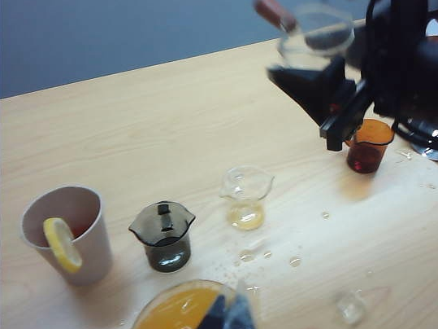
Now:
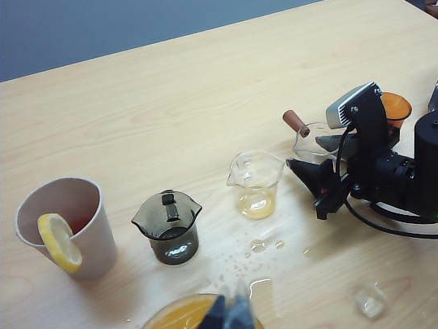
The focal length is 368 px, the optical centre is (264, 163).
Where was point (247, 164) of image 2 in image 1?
[239, 179]
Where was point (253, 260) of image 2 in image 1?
[242, 268]
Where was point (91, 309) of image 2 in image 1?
[86, 313]
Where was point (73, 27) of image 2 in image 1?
[71, 48]
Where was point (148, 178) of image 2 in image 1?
[144, 191]
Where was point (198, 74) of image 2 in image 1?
[194, 95]
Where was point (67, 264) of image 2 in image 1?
[68, 264]
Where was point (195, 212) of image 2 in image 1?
[189, 221]
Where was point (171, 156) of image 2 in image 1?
[166, 171]
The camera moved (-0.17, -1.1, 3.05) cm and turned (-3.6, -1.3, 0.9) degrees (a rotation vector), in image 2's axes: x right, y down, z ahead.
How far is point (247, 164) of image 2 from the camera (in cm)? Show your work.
In image 1: (239, 179)
Lens distortion: small
With the camera's turn undone = (239, 179) rotated by (3.6, 1.3, -0.9) degrees = (247, 156)
Disparity in y = 156 - 164 = -8 px, too small to triangulate
Estimated depth ~ 50.1 cm
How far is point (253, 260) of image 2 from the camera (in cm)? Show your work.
In image 1: (242, 268)
Lens distortion: small
With the camera's turn undone = (242, 268) rotated by (3.6, 1.3, -0.9) degrees = (252, 244)
Disparity in y = 244 - 260 = -16 px
Pixels from centre = 244 - 163 = 81 px
Depth = (focal length * move down - pixels from centre * move ahead) / disparity = (368 * (-1.1) - 81 * 3.05) / (-16) = (-404.8 - 247.05) / (-16) = -651.85 / (-16) = 40.7 cm
